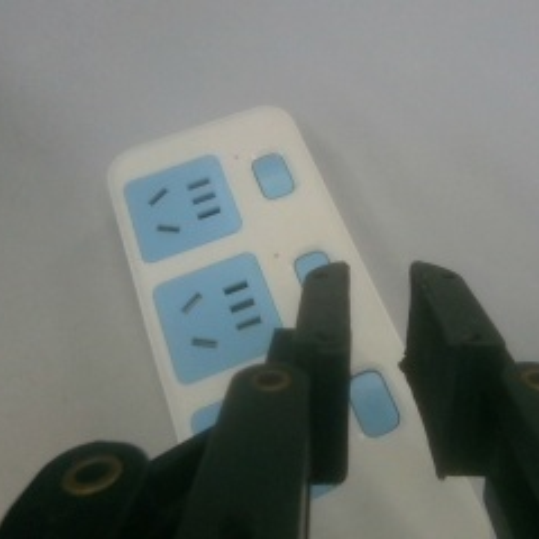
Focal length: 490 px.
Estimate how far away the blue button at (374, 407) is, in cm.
14.0
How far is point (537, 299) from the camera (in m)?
0.185
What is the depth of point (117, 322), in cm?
18.1
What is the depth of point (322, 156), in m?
0.210
